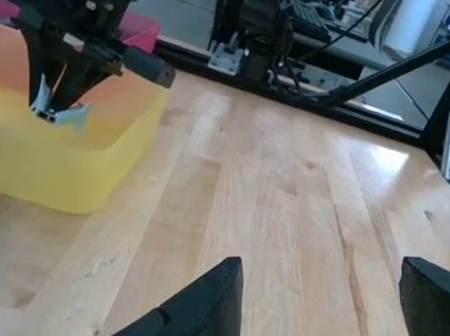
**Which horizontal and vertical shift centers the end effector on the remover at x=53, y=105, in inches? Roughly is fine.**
9 in to the left and 1 in up

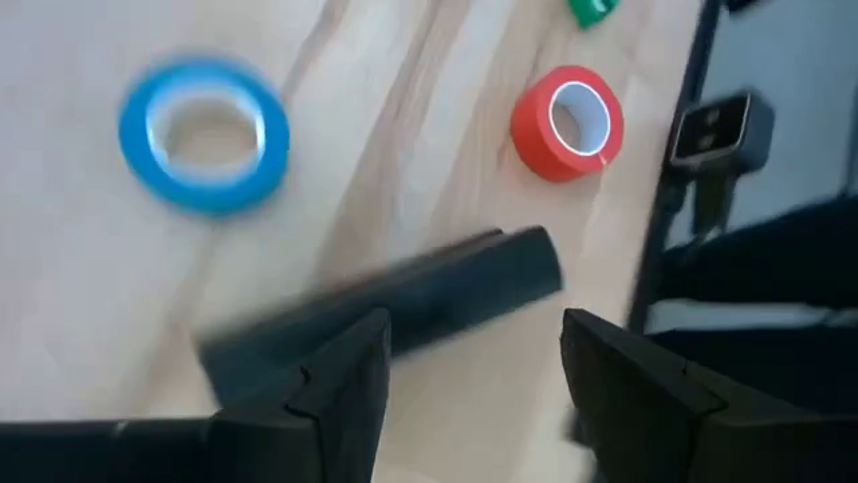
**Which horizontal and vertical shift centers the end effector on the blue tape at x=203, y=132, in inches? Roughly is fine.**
4 in to the left and 1 in up

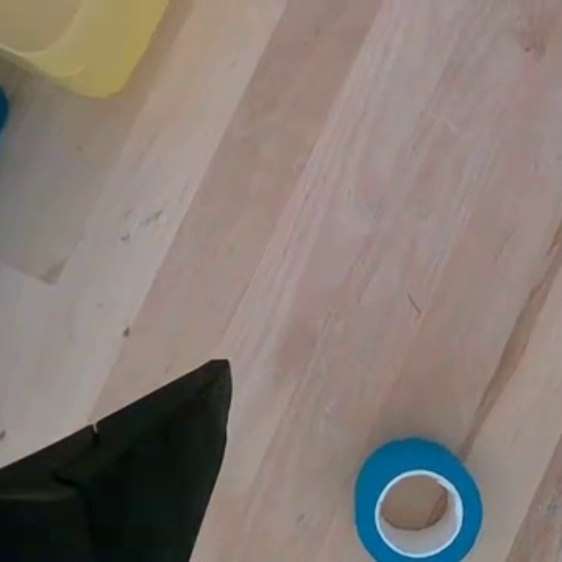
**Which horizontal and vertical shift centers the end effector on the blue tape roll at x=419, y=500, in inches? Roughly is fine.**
1 in to the right and 6 in down

